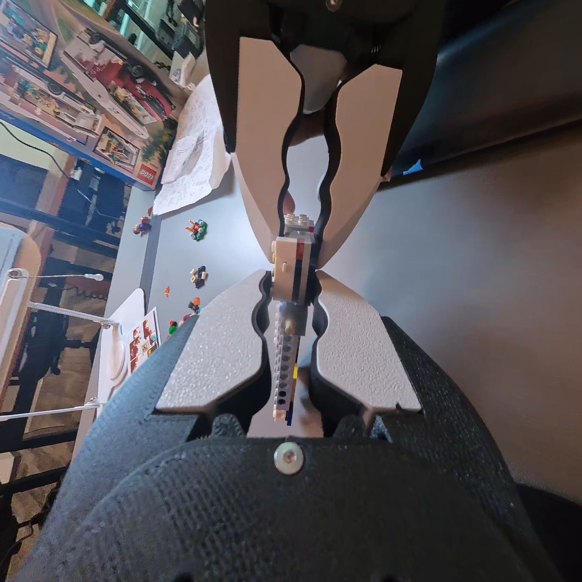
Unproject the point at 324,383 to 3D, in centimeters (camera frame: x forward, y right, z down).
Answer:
(7.0, 1.0, 2.6)

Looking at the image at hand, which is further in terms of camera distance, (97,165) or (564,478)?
(97,165)

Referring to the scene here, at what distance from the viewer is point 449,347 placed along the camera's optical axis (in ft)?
0.523

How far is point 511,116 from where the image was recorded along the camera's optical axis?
0.516 feet

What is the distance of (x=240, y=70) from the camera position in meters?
0.099

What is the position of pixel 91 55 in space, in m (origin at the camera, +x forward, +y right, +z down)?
(0.410, -0.334, -0.396)

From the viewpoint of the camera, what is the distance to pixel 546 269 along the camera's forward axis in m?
0.141

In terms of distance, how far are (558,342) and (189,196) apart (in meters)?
0.452

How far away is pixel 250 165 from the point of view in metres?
0.111

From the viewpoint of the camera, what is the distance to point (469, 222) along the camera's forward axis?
0.555ft

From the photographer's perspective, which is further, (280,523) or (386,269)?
(386,269)

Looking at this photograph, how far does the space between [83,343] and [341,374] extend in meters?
2.528

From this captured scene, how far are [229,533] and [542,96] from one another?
0.831ft

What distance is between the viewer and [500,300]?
5.90 inches

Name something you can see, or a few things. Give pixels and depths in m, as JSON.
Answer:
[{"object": "printed sheet", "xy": [143, 340], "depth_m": 0.393}, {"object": "white paper bag", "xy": [192, 151], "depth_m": 0.442}, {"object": "grey table", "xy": [441, 283], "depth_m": 0.171}, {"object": "lego box", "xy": [78, 85], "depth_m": 0.407}]

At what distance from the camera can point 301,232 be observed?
13.0cm

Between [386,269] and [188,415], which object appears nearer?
[188,415]

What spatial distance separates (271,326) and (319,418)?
96 mm
